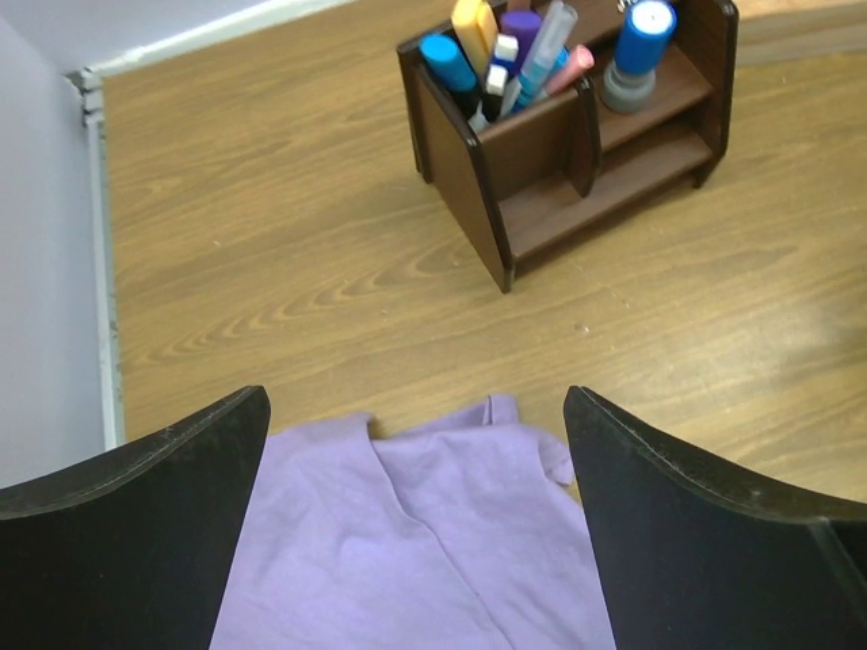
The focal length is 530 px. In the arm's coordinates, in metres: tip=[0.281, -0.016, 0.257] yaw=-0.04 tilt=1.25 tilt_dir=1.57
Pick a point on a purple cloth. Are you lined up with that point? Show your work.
Purple cloth: at (438, 535)
Spot straight below the gripper: (464, 480)
Error right in the image ≈ -0.020 m
Error up in the image ≈ -0.034 m
Image right, in the arm's axes = (cos(yaw), sin(yaw)) = (cos(-0.04), sin(-0.04)) = (0.999, -0.040)
Image up, in the arm's axes = (-sin(yaw), cos(yaw)) = (0.040, 0.999)
Move = error right × image right + error up × image up = -0.020 × (0.999, -0.040) + (-0.034) × (0.040, 0.999) = (-0.021, -0.033) m
Goal = tip + move = (0.281, -0.016) + (-0.021, -0.033) = (0.260, -0.049) m
Length of the move = √((-0.021)² + (-0.033)²) = 0.039 m
Lined up (within 0.02 m)? 0.039 ≥ 0.02, so no
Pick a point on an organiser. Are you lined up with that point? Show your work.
Organiser: at (566, 163)
Spot straight below the gripper: (464, 480)
Error right in the image ≈ 0.080 m
Error up in the image ≈ 0.210 m
Image right, in the arm's axes = (cos(yaw), sin(yaw)) = (cos(-0.04), sin(-0.04)) = (0.999, -0.040)
Image up, in the arm's axes = (-sin(yaw), cos(yaw)) = (0.040, 0.999)
Move = error right × image right + error up × image up = 0.080 × (0.999, -0.040) + 0.210 × (0.040, 0.999) = (0.088, 0.207) m
Goal = tip + move = (0.281, -0.016) + (0.088, 0.207) = (0.369, 0.191) m
Length of the move = √(0.088² + 0.207²) = 0.225 m
Lined up (within 0.02 m)? 0.225 ≥ 0.02, so no
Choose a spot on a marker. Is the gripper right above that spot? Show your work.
Marker: at (438, 48)
Spot straight below the gripper: (464, 480)
Error right in the image ≈ -0.002 m
Error up in the image ≈ 0.227 m
Image right, in the arm's axes = (cos(yaw), sin(yaw)) = (cos(-0.04), sin(-0.04)) = (0.999, -0.040)
Image up, in the arm's axes = (-sin(yaw), cos(yaw)) = (0.040, 0.999)
Move = error right × image right + error up × image up = -0.002 × (0.999, -0.040) + 0.227 × (0.040, 0.999) = (0.007, 0.227) m
Goal = tip + move = (0.281, -0.016) + (0.007, 0.227) = (0.288, 0.211) m
Length of the move = √(0.007² + 0.227²) = 0.227 m
Lined up (within 0.02 m)? 0.227 ≥ 0.02, so no
